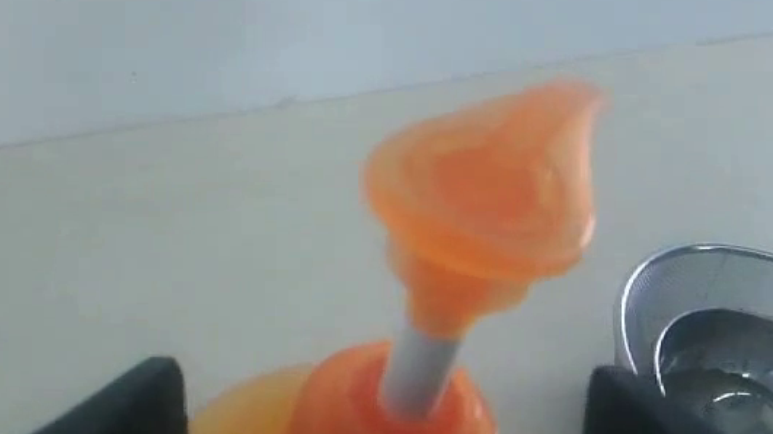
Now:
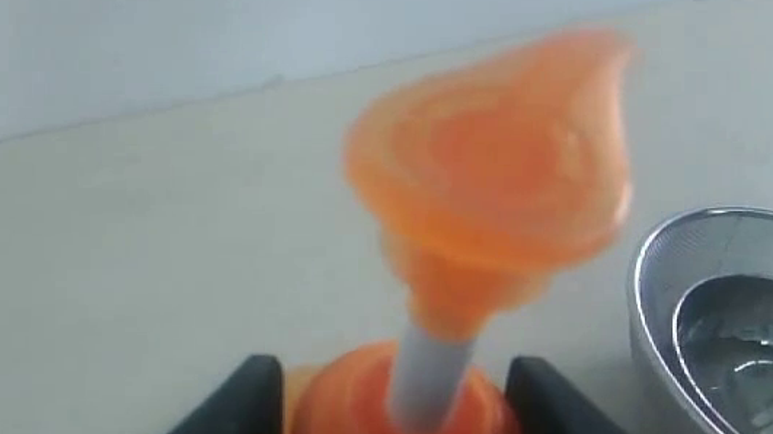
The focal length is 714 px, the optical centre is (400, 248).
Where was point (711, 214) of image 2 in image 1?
[698, 250]
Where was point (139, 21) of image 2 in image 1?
[159, 38]
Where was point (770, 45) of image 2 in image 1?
[766, 91]
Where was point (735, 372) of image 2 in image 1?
[714, 402]
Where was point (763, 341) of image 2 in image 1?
[743, 374]
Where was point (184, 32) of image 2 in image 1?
[201, 51]
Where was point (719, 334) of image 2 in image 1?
[701, 365]
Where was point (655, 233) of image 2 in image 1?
[644, 265]
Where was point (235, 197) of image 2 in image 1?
[241, 210]
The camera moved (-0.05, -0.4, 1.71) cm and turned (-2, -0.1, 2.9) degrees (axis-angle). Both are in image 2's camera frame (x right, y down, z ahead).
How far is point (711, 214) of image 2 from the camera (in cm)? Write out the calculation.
In image 1: (698, 250)
Lens distortion: small
Corrected for the turn = (698, 250) rotated by (2, 0.1, -2.9) degrees = (699, 210)
Shift in x = 699 − 711 = -12 px
Pixels from centre = 699 − 400 = 299 px
Depth = (focal length × move right − pixels from centre × move ahead) ÷ shift = (714 × (-0.05) − 299 × 1.71) ÷ (-12) = (-35.7 − 511.29) ÷ (-12) = -546.99 ÷ (-12) = 45.6 cm
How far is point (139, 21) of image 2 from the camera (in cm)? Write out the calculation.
In image 1: (159, 38)
Lens distortion: small
Corrected for the turn = (159, 38) rotated by (2, 0.1, -2.9) degrees = (147, 23)
Shift in x = 147 − 139 = 8 px, too small to triangulate
Depth ≈ 50.3 cm
